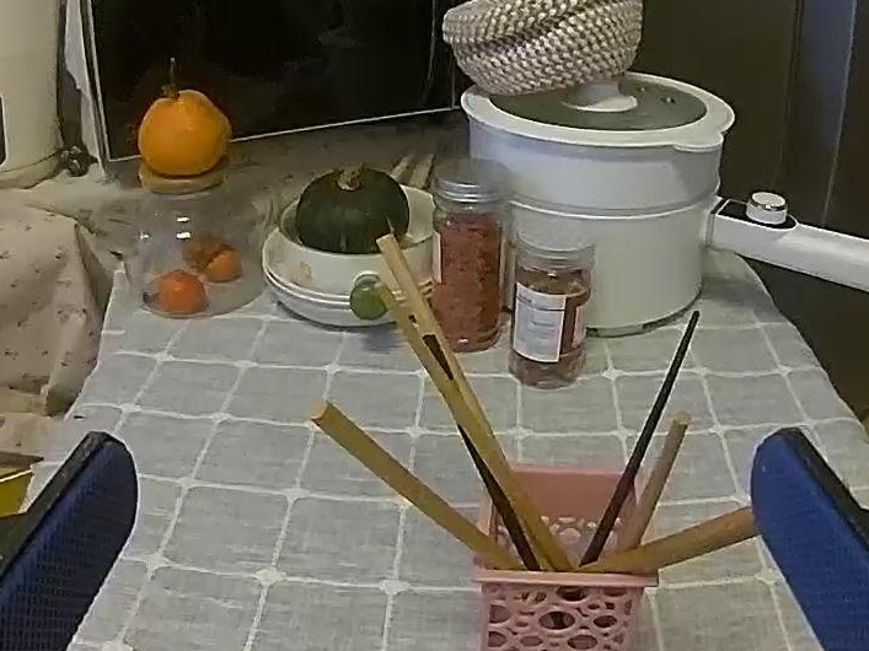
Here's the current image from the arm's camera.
**Question:** Turn this picture upside down. Is the white saucepan then on the left or right of the green squash?
**Answer:** left

**Question:** Rotate the picture 90 degrees clockwise. Does the green squash end up above or below the white saucepan?
**Answer:** above

